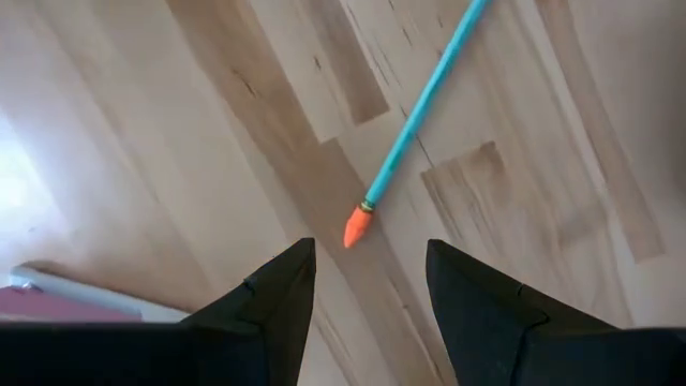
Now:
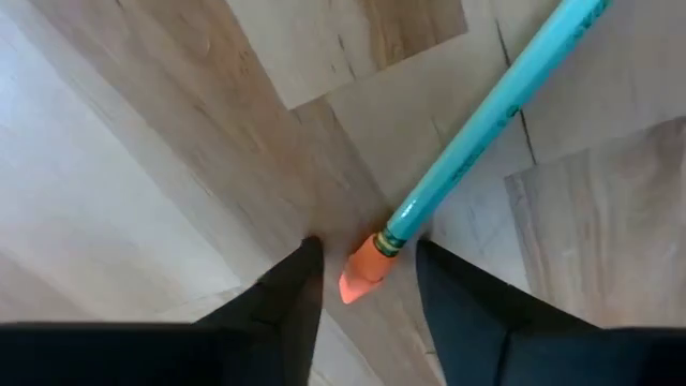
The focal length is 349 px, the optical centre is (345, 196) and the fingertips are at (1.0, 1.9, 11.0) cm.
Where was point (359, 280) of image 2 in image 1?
[355, 231]
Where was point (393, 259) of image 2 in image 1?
[369, 215]
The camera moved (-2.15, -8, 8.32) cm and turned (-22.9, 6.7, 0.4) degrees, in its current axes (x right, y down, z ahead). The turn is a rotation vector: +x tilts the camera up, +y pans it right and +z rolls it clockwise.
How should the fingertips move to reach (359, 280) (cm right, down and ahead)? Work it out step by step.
Same point in image 1: (355, 231)
Lens distortion: small
Without the rotation = (355, 231) rotated by (22.9, -6.7, -0.4) degrees = (313, 88)
Shift in y = 88 − 280 = -192 px
Pixels from centre = 88 − 196 = -108 px
Depth = (focal length × move down − pixels from centre × move ahead) / shift = (349 × (-8) − (-108) × 8.32) / (-192) = (-2792 − (-898.56)) / (-192) = -1893.44 / (-192) = 9.9 cm
Right of the camera = (x − centre x) × depth / focal length = (359 − 345) × 9.9 / 349 = 0.4 cm
Down from the camera = (y − centre y) × depth / focal length = (280 − 196) × 9.9 / 349 = 2.4 cm
From the fingertips = (right, down, depth) − fingertips = (0.4, 2.4, 9.9) − (1.0, 1.9, 11.0) = (-0.6, 0.5, -1.1) cm
Is that point where the fingertips would close? yes
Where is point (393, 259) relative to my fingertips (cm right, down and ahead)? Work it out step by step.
Same point in image 1: (369, 215)
Lens distortion: small
Without the rotation = (369, 215) rotated by (22.9, -6.7, -0.4) degrees = (327, 70)
Shift in y = 70 − 259 = -189 px
Pixels from centre = 70 − 196 = -126 px
Depth = (focal length × move down − pixels from centre × move ahead) / shift = (349 × (-8) − (-126) × 8.32) / (-189) = (-2792 − (-1048.32)) / (-189) = -1743.68 / (-189) = 9.2 cm
Right of the camera = (x − centre x) × depth / focal length = (393 − 345) × 9.2 / 349 = 1.3 cm
Down from the camera = (y − centre y) × depth / focal length = (259 − 196) × 9.2 / 349 = 1.7 cm
From the fingertips = (right, down, depth) − fingertips = (1.3, 1.7, 9.2) − (1.0, 1.9, 11.0) = (0.3, -0.2, -1.8) cm
Is that point where the fingertips would close? yes
